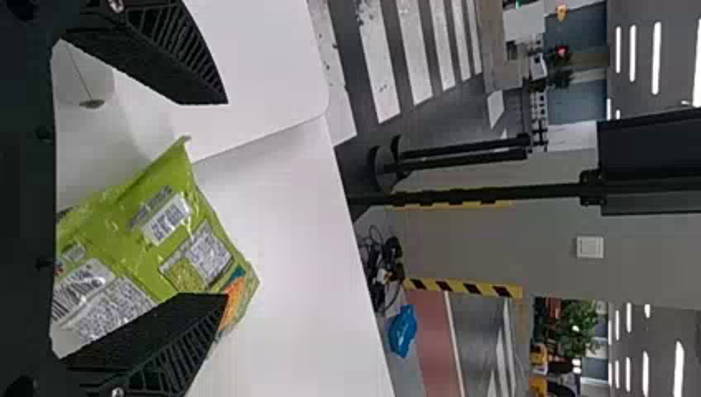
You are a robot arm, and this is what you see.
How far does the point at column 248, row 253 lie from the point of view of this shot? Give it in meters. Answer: 0.452 meters.
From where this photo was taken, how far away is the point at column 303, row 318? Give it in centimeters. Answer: 54.3 centimeters.
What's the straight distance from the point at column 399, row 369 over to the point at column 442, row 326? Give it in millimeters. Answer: 1030 millimeters.
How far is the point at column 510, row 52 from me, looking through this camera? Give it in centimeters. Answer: 821.5 centimeters.
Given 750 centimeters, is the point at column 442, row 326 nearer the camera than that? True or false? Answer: True.
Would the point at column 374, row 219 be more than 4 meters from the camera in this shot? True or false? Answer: False.
